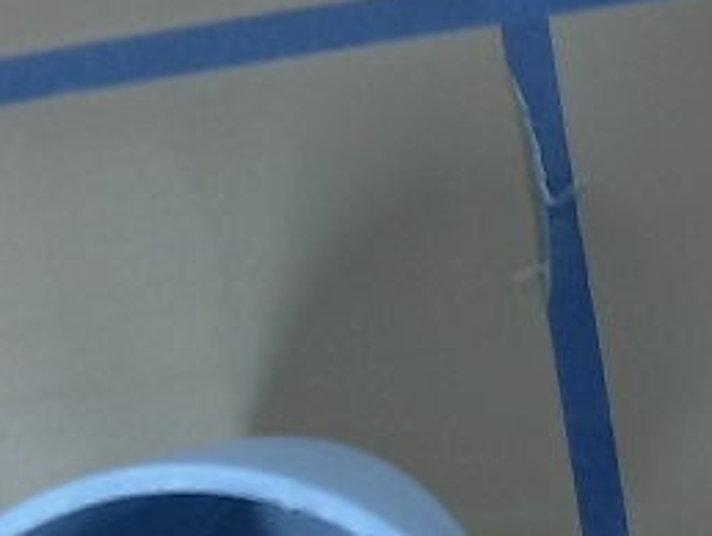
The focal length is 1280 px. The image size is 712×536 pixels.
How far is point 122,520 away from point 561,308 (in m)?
0.099

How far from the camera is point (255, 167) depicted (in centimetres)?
27.0

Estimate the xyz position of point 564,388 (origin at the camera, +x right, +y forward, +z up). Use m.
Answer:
(0.044, 0.267, -0.025)

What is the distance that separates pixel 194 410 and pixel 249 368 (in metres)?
0.015

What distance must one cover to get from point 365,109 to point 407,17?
2.1 cm

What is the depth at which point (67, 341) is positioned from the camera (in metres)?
0.276

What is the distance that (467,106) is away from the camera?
0.265 meters

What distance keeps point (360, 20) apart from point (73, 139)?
2.57 inches

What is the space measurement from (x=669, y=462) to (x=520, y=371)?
37 mm

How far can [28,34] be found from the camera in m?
0.272

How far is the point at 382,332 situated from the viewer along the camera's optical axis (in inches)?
10.63

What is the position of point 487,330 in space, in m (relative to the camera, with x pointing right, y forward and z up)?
(0.028, 0.268, -0.013)

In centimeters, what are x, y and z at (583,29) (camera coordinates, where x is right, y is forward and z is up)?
(4.7, 26.2, 4.9)

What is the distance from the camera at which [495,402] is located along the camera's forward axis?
10.58 inches

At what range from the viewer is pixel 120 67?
0.271 meters

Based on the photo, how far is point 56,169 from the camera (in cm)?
27.4

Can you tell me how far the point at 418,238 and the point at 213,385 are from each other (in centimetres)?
5.4

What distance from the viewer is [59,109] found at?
10.74 inches
